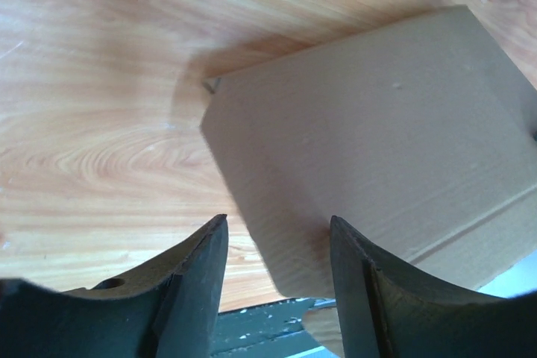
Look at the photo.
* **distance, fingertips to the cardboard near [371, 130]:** 7 cm
